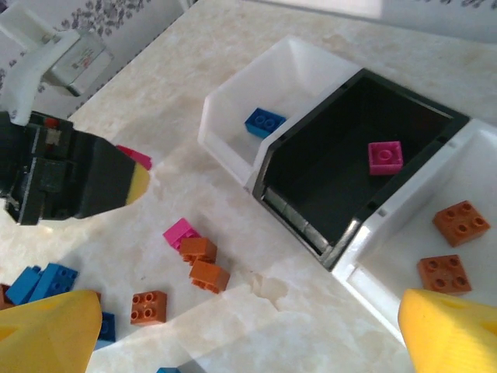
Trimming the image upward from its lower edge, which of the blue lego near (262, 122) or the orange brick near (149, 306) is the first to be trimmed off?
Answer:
the orange brick
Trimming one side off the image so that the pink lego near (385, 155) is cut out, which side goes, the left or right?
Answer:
right
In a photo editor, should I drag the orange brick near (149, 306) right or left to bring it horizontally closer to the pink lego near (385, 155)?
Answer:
right
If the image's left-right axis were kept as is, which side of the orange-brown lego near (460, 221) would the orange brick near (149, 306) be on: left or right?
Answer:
left
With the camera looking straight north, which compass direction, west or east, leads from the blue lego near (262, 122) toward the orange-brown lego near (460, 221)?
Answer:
east
